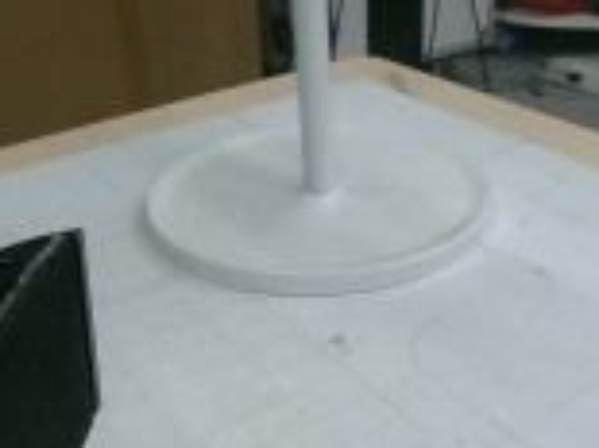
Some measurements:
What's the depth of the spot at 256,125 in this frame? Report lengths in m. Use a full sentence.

The spot at 256,125 appears at a camera distance of 0.640 m.

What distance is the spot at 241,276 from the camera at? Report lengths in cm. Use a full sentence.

The range from the camera to the spot at 241,276 is 43.3 cm.

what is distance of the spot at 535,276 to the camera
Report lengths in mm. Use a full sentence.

The depth of the spot at 535,276 is 432 mm.

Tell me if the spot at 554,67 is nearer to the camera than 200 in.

yep

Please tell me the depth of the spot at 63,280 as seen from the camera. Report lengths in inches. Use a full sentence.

From the viewpoint of this photo, the spot at 63,280 is 3.7 in away.

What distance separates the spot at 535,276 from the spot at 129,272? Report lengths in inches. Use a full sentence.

A straight line from the spot at 535,276 to the spot at 129,272 would be 8.5 in long.

